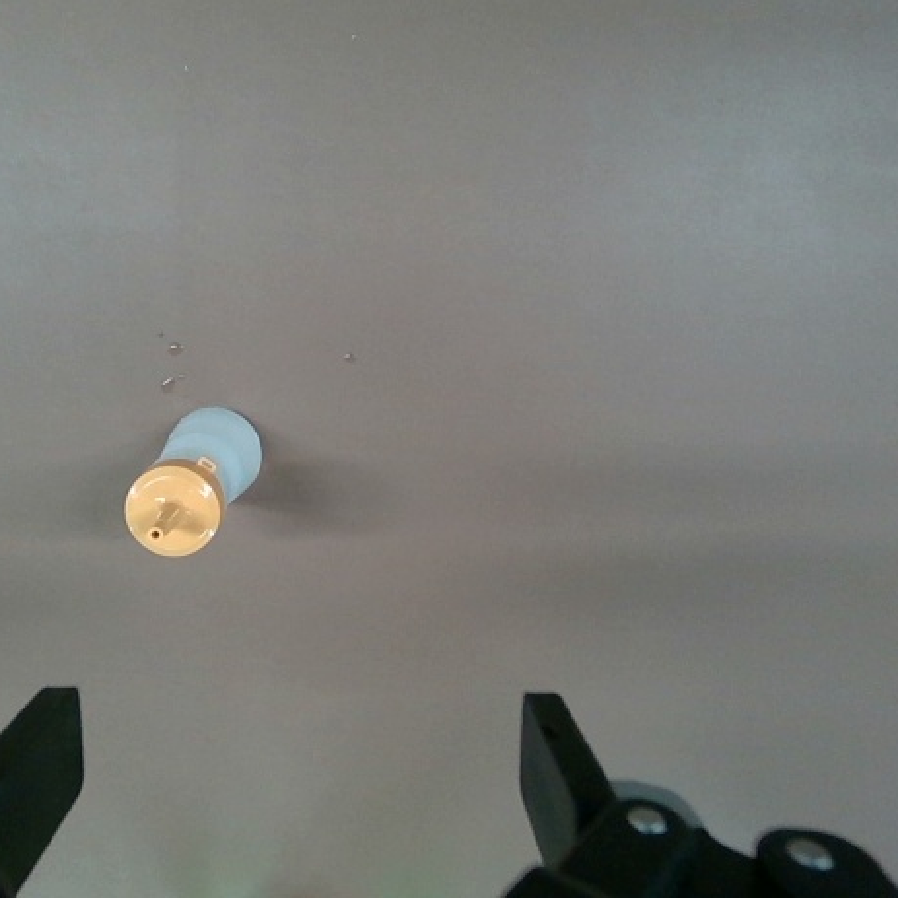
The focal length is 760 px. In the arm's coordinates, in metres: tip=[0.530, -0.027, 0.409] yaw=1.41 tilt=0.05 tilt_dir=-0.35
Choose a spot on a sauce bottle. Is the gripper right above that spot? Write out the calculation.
Sauce bottle: pixel (193, 486)
Going straight down, the gripper lands at: (341, 424)
Error right in the image ≈ -0.077 m
Error up in the image ≈ -0.006 m
Image right, in the arm's axes = (cos(yaw), sin(yaw)) = (cos(1.41), sin(1.41)) = (0.160, 0.987)
Image up, in the arm's axes = (-sin(yaw), cos(yaw)) = (-0.987, 0.160)
Move = error right · image right + error up · image up = -0.077 · (0.160, 0.987) + (-0.006) · (-0.987, 0.160) = (-0.006, -0.077) m
Target = tip + move = (0.530, -0.027) + (-0.006, -0.077) = (0.524, -0.104) m
Length of the move = √((-0.006)² + (-0.077)²) = 0.077 m
Lined up (within 0.02 m)? 0.077 ≥ 0.02, so no
